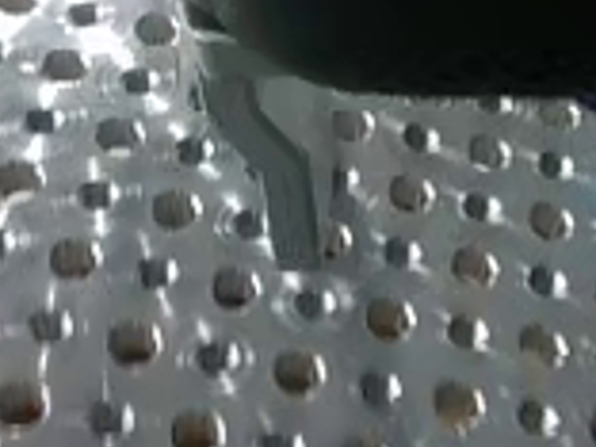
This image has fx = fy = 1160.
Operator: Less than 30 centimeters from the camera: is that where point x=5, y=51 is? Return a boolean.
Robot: True
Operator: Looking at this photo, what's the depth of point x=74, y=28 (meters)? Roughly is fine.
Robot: 0.24 meters
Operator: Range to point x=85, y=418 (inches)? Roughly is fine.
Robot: 8 inches
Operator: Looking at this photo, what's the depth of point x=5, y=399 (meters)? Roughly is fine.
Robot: 0.20 meters
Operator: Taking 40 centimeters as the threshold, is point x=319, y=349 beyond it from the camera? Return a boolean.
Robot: False
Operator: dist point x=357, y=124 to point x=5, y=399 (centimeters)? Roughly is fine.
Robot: 8 centimeters
